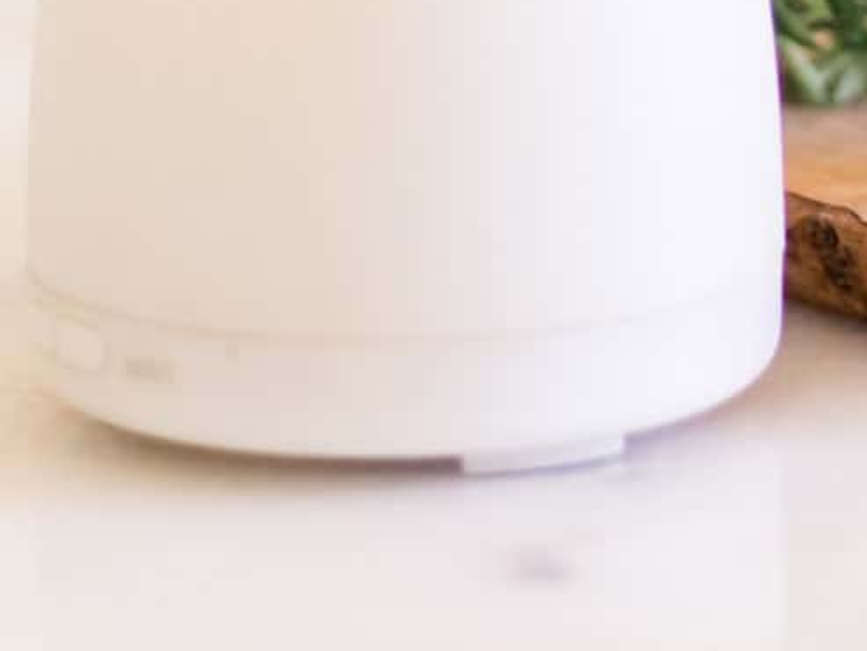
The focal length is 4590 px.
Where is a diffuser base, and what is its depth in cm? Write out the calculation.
Location: (414, 379)
Edges: (50, 384), (762, 368)
Size in the image = sqrt((762 - 50)^2 + (384 - 368)^2) = 712 px
Physical size ≈ 8.8 cm
Depth = focal length * physical size / size in the image = 4590 * 8.8 / 712 = 56.7 cm
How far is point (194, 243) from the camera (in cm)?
56.1
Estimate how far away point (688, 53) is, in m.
0.57
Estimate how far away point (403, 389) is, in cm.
56.0
